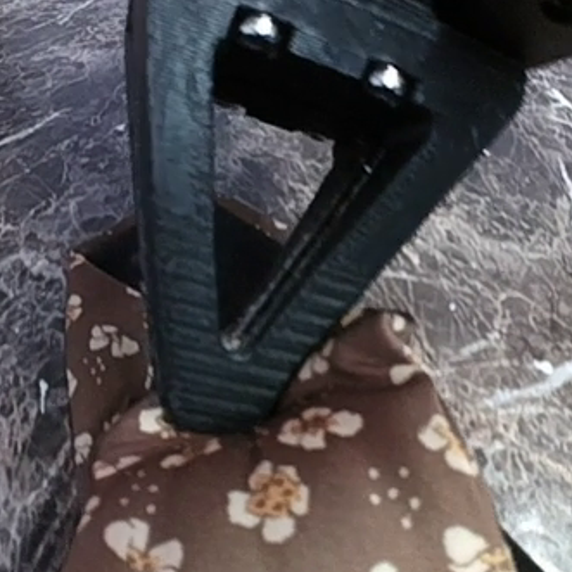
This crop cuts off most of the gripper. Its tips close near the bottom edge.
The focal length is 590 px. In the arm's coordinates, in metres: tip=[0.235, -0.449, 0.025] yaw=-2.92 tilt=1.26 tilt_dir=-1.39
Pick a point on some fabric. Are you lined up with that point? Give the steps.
Fabric: at (336, 531)
Going straight down, the gripper lands at: (314, 555)
Offset right in the image: about -0.002 m
Offset up in the image: about -0.007 m, after correcting for the viewing angle (in raw pixels, the point is above the landing spot)
Image right, in the arm's axes = (cos(yaw), sin(yaw)) = (cos(-2.92), sin(-2.92)) = (-0.976, -0.220)
Image up, in the arm's axes = (-sin(yaw), cos(yaw)) = (0.220, -0.976)
Move = offset right * image right + offset up * image up = -0.002 * (-0.976, -0.220) + (-0.007) * (0.220, -0.976) = (0.000, 0.007) m
New position = tip + move = (0.235, -0.449) + (0.000, 0.007) = (0.235, -0.442) m
Length of the move = sqrt(0.000^2 + 0.007^2) = 0.007 m
Lined up (within 0.02 m)? 0.007 < 0.02, so yes
